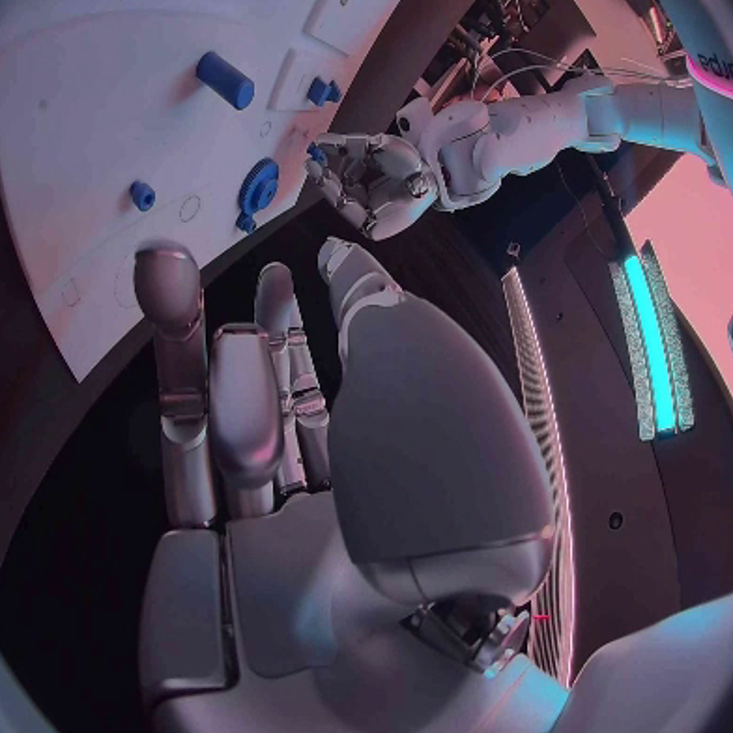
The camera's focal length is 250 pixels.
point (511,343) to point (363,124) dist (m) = 2.39
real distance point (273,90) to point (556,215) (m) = 3.51
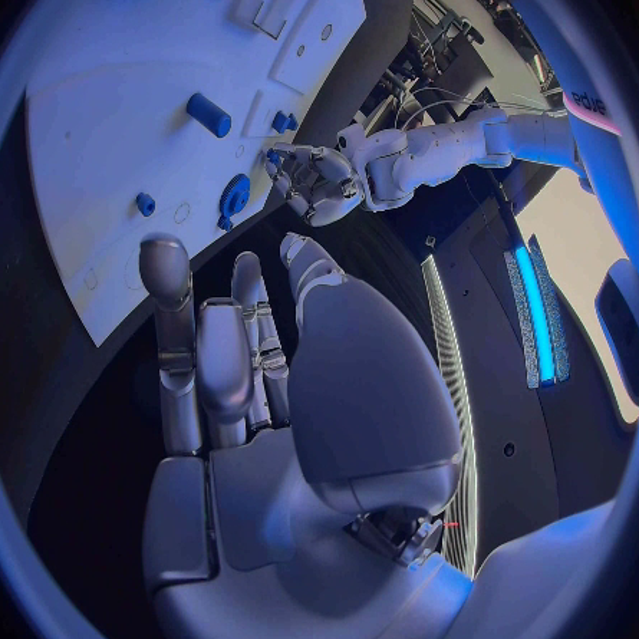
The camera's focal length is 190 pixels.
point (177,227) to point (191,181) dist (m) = 0.05
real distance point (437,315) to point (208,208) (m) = 2.69
